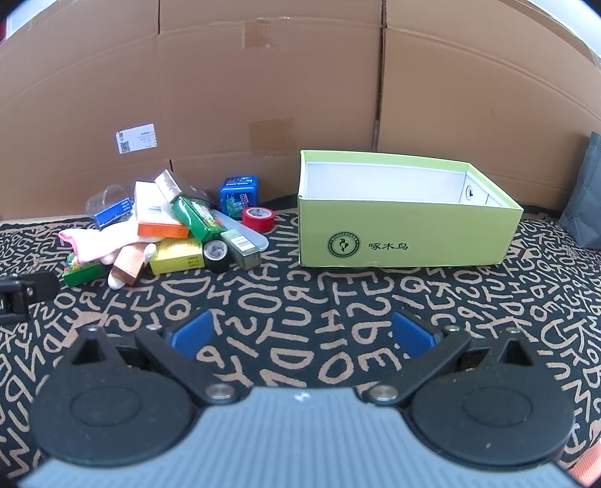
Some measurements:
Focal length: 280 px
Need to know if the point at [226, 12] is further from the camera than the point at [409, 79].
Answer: no
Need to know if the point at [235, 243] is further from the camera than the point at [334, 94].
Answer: no
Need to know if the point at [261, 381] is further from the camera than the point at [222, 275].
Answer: no
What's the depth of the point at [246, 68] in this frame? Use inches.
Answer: ~13.5 inches
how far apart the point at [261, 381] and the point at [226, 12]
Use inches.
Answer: ~17.8 inches
